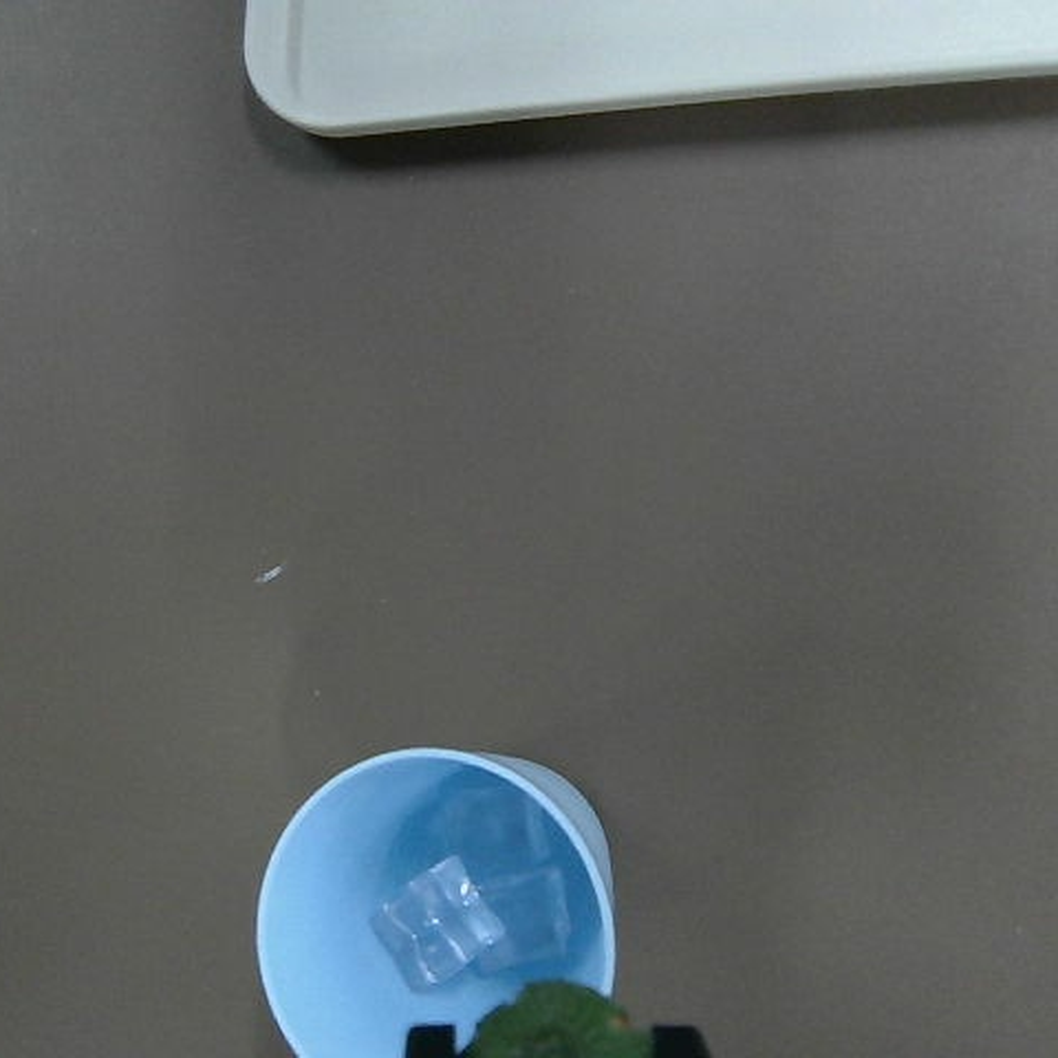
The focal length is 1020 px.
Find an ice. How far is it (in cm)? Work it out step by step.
Pixel: (435, 926)
Endpoints: (410, 883), (463, 966)
Span in pixels = √((463 - 410)² + (966 - 883)²) = 98 px
Physical span ≈ 2.7 cm
Distance = focal length × physical span / span in pixels = 1020 × 2.7 / 98 = 28.1 cm
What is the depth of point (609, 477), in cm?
29.7
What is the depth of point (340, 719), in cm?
30.9
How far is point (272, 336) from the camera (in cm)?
33.0
